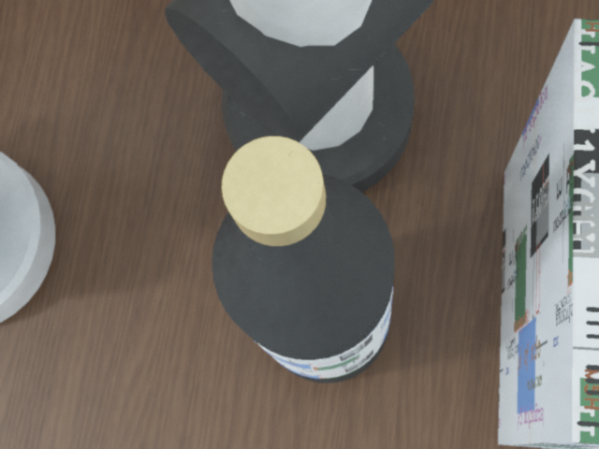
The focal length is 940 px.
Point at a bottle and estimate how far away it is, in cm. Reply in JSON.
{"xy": [303, 262], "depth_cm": 32.1}
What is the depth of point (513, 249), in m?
0.522
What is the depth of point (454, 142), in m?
0.590
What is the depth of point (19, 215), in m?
0.565
